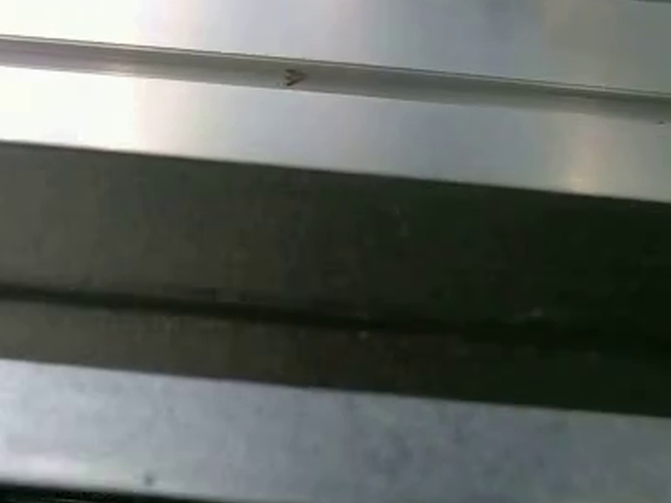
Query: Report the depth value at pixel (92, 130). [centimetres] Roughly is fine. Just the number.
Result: 22
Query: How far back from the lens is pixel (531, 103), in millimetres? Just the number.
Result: 228
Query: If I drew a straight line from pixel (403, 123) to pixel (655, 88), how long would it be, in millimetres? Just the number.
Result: 79
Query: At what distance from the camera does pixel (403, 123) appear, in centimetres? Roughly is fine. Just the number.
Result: 22
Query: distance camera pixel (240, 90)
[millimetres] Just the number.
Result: 221
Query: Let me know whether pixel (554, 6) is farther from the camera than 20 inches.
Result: No.
